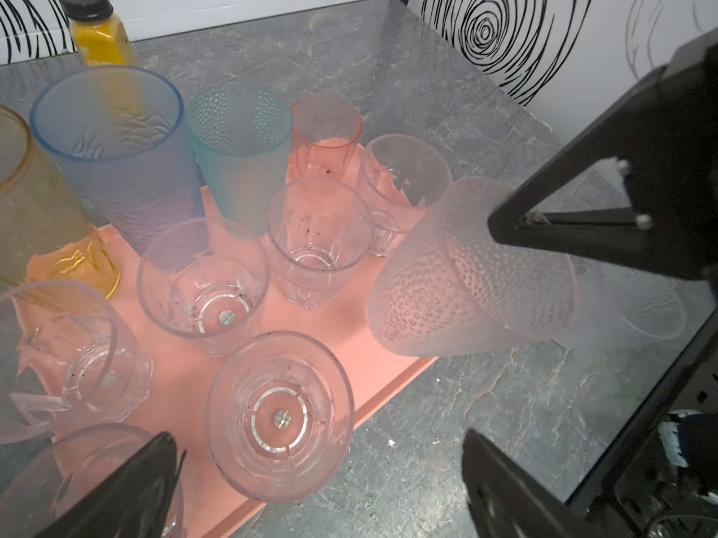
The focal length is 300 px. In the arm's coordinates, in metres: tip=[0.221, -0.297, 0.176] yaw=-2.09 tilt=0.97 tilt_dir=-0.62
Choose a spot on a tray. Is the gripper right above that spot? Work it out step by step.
Tray: at (381, 372)
Where the gripper would land: (285, 448)
Error right in the image ≈ 0.084 m
Error up in the image ≈ 0.057 m
Image right, in the arm's axes = (cos(yaw), sin(yaw)) = (cos(-2.09), sin(-2.09)) = (-0.496, -0.868)
Image up, in the arm's axes = (-sin(yaw), cos(yaw)) = (0.868, -0.496)
Move = error right × image right + error up × image up = 0.084 × (-0.496, -0.868) + 0.057 × (0.868, -0.496) = (0.008, -0.101) m
Goal = tip + move = (0.221, -0.297) + (0.008, -0.101) = (0.229, -0.398) m
Length of the move = √(0.008² + (-0.101)²) = 0.101 m
Lined up (within 0.02 m)? 0.101 ≥ 0.02, so no
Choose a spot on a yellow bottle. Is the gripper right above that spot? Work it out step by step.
Yellow bottle: at (97, 28)
Where the gripper would land: (285, 448)
Error right in the image ≈ -0.212 m
Error up in the image ≈ 0.347 m
Image right, in the arm's axes = (cos(yaw), sin(yaw)) = (cos(-2.09), sin(-2.09)) = (-0.496, -0.868)
Image up, in the arm's axes = (-sin(yaw), cos(yaw)) = (0.868, -0.496)
Move = error right × image right + error up × image up = -0.212 × (-0.496, -0.868) + 0.347 × (0.868, -0.496) = (0.406, 0.012) m
Goal = tip + move = (0.221, -0.297) + (0.406, 0.012) = (0.627, -0.285) m
Length of the move = √(0.406² + 0.012²) = 0.406 m
Lined up (within 0.02 m)? 0.406 ≥ 0.02, so no
